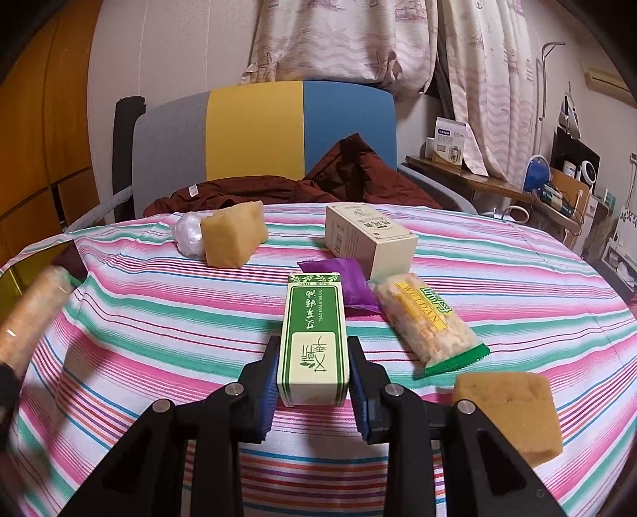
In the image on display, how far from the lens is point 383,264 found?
0.680 feet

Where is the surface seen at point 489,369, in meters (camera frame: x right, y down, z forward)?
(0.130, 0.067, 0.136)

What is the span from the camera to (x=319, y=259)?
260 mm

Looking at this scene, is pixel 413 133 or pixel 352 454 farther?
pixel 413 133

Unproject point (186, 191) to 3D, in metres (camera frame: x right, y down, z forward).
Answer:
(-0.465, -0.322, 0.776)

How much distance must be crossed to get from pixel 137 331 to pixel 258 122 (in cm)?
85.1

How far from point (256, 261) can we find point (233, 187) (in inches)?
25.73

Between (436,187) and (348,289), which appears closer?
(348,289)

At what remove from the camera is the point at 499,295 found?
0.687ft

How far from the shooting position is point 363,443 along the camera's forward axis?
0.342ft

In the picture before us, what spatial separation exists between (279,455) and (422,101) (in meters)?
1.448

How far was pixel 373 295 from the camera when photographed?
18.6 cm

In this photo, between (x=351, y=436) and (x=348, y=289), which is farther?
(x=348, y=289)

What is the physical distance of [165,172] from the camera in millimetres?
777

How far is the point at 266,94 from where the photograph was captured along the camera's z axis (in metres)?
0.718

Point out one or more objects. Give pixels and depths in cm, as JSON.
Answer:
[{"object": "tablecloth", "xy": [159, 317], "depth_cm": 17.4}, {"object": "white plastic ball", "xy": [188, 235], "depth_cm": 23.8}, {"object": "cream carton", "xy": [368, 238], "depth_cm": 20.0}, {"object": "tan sponge", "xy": [233, 235], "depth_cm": 22.0}, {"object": "yellow snack bar", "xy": [428, 324], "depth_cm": 15.2}, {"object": "cluttered desk", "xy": [497, 187], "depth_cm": 70.4}]

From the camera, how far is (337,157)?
2.213ft

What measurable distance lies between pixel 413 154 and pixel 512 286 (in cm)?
116.7
